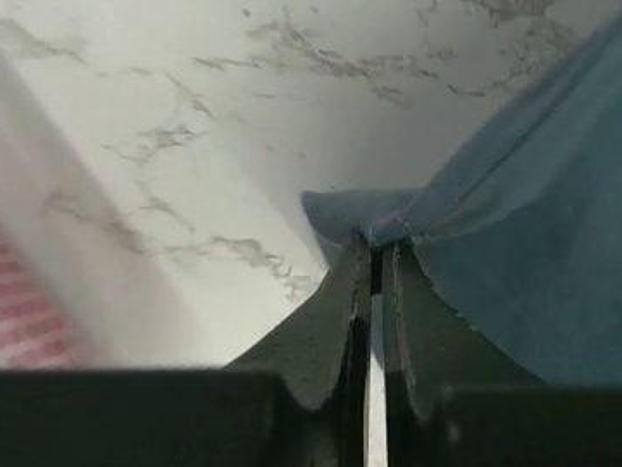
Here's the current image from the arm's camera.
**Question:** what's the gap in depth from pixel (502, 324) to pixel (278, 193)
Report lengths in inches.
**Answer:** That's about 3 in.

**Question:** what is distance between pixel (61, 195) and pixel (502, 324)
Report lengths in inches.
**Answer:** About 9 in apart.

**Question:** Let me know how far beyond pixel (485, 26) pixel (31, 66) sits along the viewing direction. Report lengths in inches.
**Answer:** 2 in.

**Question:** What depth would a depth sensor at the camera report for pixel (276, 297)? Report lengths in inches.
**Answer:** Roughly 13 in from the viewpoint.

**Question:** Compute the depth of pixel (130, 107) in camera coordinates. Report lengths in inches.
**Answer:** 13 in, roughly.

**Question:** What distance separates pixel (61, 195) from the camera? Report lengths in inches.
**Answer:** About 13 in.

